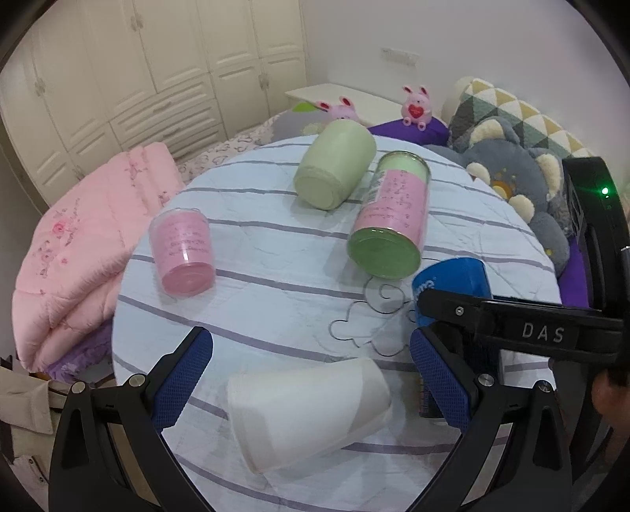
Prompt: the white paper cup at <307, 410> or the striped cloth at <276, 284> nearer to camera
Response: The white paper cup.

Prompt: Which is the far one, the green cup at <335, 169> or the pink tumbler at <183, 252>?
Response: The green cup.

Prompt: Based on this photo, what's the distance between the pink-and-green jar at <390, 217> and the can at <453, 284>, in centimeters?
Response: 7.1 centimeters.

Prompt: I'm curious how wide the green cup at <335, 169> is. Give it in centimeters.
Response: 7.0 centimeters.

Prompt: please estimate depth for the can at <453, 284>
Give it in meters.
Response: 0.147 meters.

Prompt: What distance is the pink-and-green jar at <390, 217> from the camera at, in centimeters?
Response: 18.1 centimeters.

